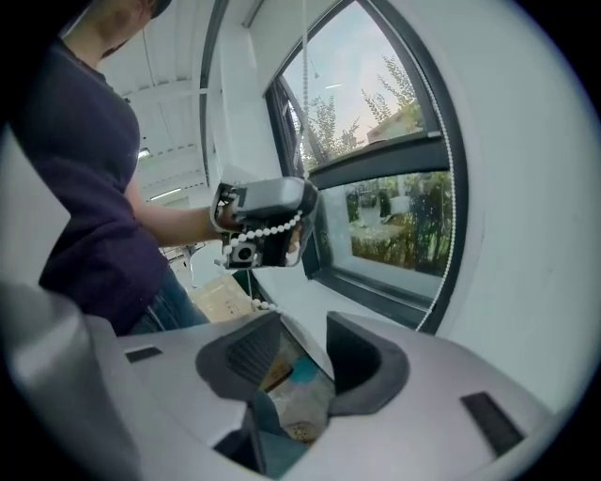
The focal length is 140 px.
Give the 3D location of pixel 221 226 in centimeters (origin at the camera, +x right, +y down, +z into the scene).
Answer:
(-10.3, -1.9, 16.7)

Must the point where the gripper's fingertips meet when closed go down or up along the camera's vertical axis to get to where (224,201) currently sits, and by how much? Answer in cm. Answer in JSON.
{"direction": "up", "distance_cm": 10.6}

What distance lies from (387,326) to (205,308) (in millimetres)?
952

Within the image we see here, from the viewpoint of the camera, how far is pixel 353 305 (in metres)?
0.66

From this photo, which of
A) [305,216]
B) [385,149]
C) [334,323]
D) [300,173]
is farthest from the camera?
[300,173]

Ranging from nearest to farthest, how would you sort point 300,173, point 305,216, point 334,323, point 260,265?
point 334,323
point 305,216
point 260,265
point 300,173

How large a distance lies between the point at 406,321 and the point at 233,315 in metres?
0.81

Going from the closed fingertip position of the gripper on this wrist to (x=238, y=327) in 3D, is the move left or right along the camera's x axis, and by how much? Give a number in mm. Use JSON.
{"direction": "left", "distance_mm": 28}

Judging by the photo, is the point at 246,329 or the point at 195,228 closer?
the point at 246,329

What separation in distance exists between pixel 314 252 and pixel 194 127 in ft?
9.43

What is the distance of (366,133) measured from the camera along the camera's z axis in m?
0.53

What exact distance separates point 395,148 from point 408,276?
59.0cm

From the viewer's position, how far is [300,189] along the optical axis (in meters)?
0.10

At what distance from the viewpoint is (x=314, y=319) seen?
0.66m

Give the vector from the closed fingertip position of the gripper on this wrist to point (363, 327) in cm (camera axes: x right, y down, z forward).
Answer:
(4.4, -0.2, -3.4)

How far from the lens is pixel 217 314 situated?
0.66m

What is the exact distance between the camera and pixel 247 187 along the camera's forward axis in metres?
0.12

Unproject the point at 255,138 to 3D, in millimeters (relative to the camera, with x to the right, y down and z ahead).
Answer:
(-245, -553, 642)

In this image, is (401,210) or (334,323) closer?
(334,323)

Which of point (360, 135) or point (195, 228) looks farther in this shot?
point (360, 135)

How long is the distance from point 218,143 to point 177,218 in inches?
63.32

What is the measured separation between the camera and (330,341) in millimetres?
92

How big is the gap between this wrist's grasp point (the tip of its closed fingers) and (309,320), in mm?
655

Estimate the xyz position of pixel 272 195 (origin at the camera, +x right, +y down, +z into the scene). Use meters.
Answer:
(-0.023, -0.036, 0.107)

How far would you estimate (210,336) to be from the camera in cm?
5.3

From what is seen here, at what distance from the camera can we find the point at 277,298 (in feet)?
2.81

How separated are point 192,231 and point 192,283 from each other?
1.33 meters
